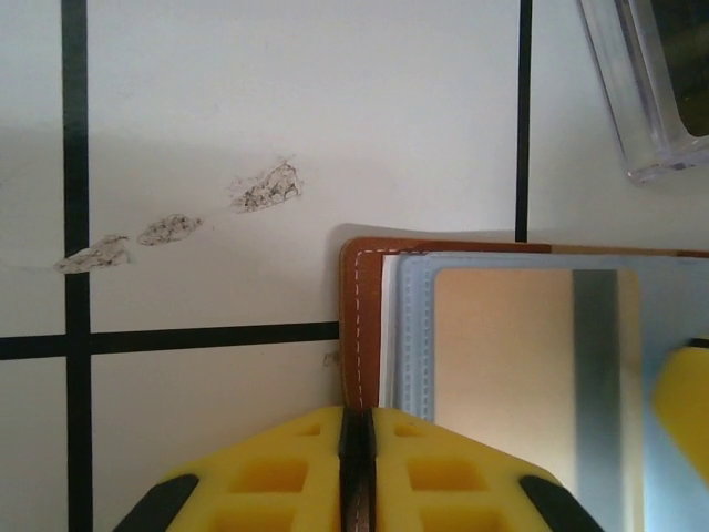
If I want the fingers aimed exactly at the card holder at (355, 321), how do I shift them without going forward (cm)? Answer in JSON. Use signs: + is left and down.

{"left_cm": 0.1, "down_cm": -2.0}

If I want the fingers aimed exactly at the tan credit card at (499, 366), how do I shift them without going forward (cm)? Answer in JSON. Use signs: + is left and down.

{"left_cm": -3.2, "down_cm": -0.8}

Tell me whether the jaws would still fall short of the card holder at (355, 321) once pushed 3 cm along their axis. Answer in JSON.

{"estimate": false}

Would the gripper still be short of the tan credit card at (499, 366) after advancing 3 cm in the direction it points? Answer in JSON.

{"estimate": false}

